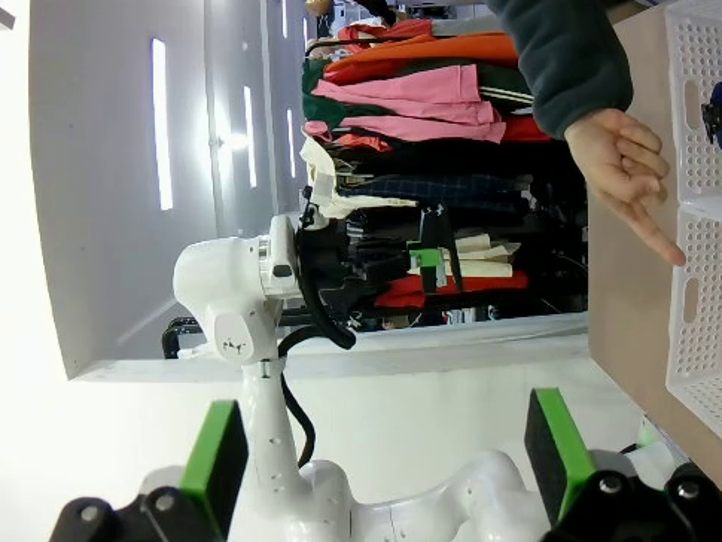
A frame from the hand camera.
Is the spot at pixel (119,87) in front of the spot at pixel (539,23), as seen from the camera?
1. Yes
2. No
Answer:
2. No
